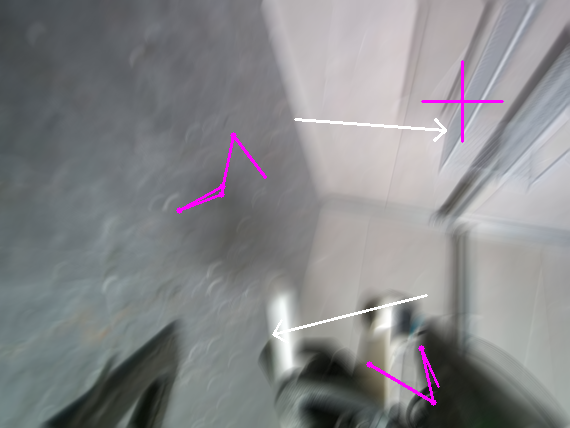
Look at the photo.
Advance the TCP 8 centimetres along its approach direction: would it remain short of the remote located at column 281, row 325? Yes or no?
No.
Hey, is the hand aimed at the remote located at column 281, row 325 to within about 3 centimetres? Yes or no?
No.
